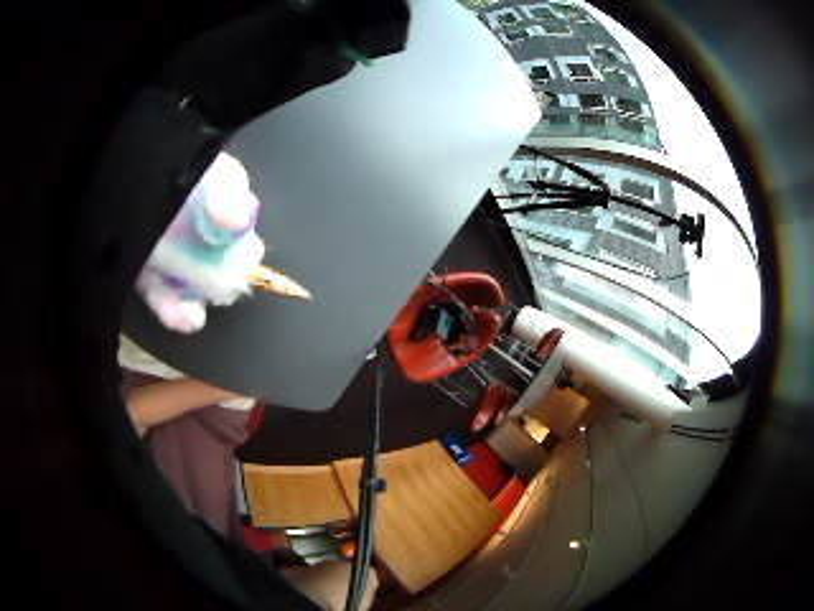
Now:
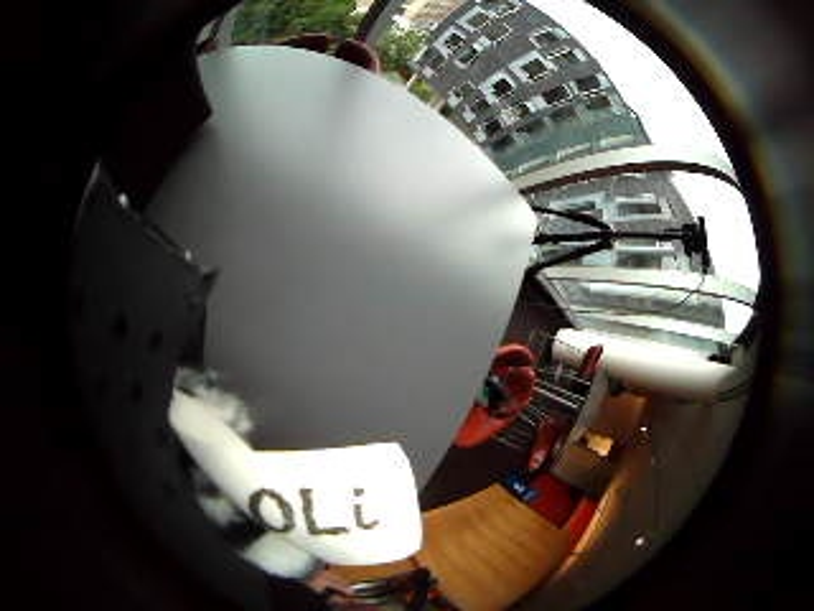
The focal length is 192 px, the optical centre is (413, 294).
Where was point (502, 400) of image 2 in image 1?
[462, 335]
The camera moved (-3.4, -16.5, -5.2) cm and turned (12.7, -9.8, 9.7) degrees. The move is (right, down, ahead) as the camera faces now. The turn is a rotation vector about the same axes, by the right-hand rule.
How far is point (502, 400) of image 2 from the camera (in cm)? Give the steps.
Same point in image 1: (462, 335)
Lens distortion: too large to triangulate
Estimated depth ~ 68.2 cm
